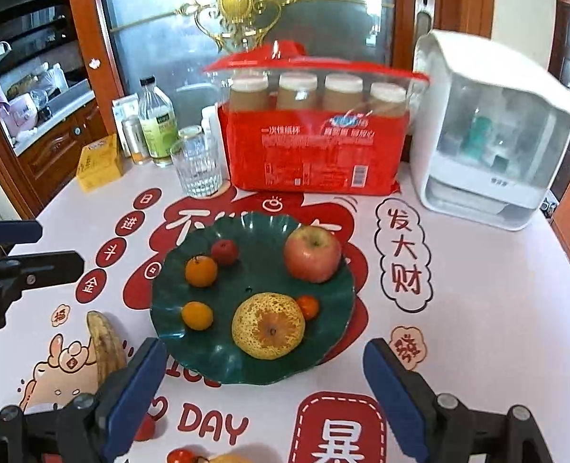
Question: What distance is the apple at (x=312, y=254) from the camera at?
Answer: The depth is 0.319m.

Question: What's the range from the camera to the spot at pixel (x=257, y=451)?
Answer: The camera is 0.217m from the spot at pixel (x=257, y=451).

Question: Pick the farther one: the spot at pixel (x=110, y=348) or the spot at pixel (x=313, y=115).
Answer: The more distant is the spot at pixel (x=313, y=115).

Question: Which is closer to the camera if you compare the spot at pixel (x=352, y=357) and the spot at pixel (x=393, y=180)?
Answer: Looks like the spot at pixel (x=352, y=357).

Question: Give the depth of the spot at pixel (x=207, y=347) relative to the camera.
Answer: Roughly 0.291m.

